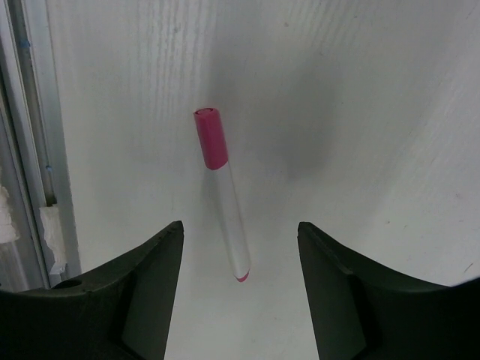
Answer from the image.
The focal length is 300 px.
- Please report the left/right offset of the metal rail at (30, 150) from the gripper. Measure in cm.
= 12.1 left
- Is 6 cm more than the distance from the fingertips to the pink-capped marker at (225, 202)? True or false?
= True
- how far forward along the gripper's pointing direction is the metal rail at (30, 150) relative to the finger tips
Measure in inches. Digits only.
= 1.8
